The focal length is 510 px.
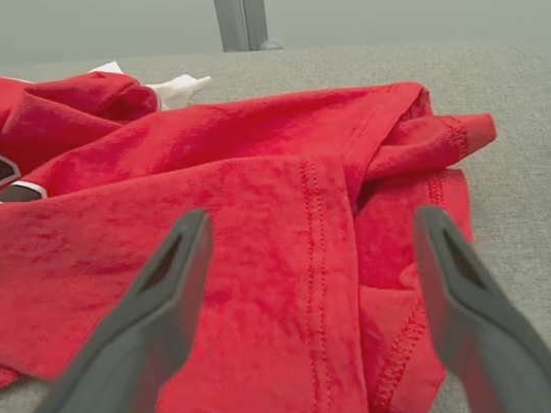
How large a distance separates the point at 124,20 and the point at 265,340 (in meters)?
0.688

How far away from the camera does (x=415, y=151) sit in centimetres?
20.6

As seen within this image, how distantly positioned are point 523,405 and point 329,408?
0.322 ft

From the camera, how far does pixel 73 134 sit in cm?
23.5

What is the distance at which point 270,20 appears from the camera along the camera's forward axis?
0.736m

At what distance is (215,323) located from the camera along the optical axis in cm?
18.5

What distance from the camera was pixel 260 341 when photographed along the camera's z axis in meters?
0.176

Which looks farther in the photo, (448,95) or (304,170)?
(448,95)

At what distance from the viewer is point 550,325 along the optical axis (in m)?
0.188

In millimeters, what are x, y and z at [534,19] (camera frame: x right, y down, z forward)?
(366, -265, 693)

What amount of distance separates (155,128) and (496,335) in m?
0.186

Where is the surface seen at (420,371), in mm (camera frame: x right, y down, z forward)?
(44, 50, 153)

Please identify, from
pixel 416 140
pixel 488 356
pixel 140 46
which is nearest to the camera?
pixel 488 356

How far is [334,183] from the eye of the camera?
0.197 m

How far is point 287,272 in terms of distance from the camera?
0.185 metres

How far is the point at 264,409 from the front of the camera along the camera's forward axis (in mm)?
164

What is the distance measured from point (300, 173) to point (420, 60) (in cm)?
22.5

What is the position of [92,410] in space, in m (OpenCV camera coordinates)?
(-0.023, 0.026, 0.067)

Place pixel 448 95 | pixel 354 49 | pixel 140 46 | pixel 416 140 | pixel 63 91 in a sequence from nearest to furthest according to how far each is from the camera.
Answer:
pixel 416 140
pixel 63 91
pixel 448 95
pixel 354 49
pixel 140 46

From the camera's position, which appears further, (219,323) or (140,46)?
(140,46)

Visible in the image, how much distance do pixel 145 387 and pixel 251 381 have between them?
0.329ft

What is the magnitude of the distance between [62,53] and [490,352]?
0.839m

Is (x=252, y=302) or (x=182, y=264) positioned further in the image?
(x=252, y=302)
